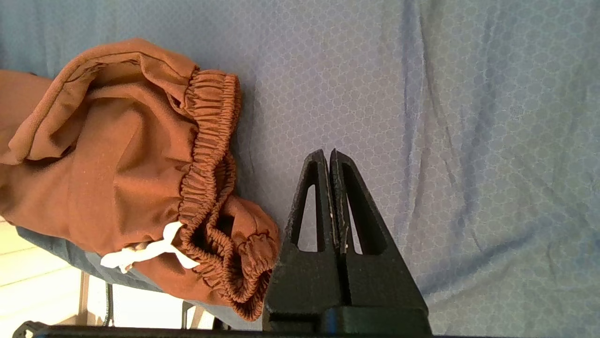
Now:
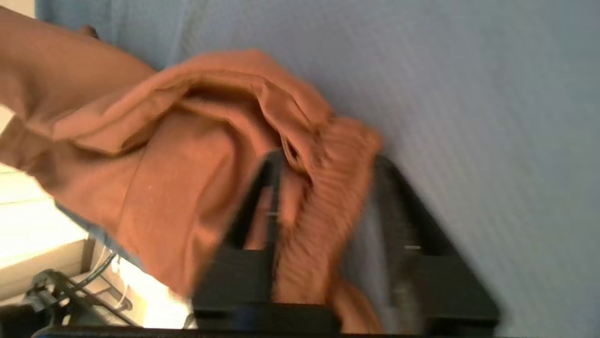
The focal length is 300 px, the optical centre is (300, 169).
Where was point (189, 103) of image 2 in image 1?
[99, 92]
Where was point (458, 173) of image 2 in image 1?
[298, 89]
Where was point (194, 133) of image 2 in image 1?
[111, 118]
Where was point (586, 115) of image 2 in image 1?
[355, 21]
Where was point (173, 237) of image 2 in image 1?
[108, 206]
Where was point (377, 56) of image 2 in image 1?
[231, 28]
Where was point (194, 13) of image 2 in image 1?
[107, 40]
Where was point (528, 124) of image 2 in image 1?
[327, 38]
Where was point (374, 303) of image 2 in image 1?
[274, 215]
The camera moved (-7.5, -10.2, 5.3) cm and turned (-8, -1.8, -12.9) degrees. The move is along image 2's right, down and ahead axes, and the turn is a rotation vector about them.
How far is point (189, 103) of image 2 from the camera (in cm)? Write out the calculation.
Same point in image 1: (99, 92)
Lens distortion: small
Without the rotation = (99, 92) rotated by (8, 1.8, 12.9) degrees = (129, 3)
Shift in y = 3 - 103 = -100 px
Pixels from centre = 3 - 169 = -166 px
Depth = (focal length × move down - pixels from centre × move ahead) / shift = (300 × (-10.2) - (-166) × 5.3) / (-100) = (-3060 - (-879.8)) / (-100) = -2180.2 / (-100) = 21.8 cm
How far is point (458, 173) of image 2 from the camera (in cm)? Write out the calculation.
Same point in image 1: (298, 89)
Lens distortion: small
Without the rotation = (298, 89) rotated by (8, 1.8, 12.9) degrees = (331, 45)
Shift in y = 45 - 173 = -128 px
Pixels from centre = 45 - 169 = -124 px
Depth = (focal length × move down - pixels from centre × move ahead) / shift = (300 × (-10.2) - (-124) × 5.3) / (-128) = (-3060 - (-657.2)) / (-128) = -2402.8 / (-128) = 18.8 cm
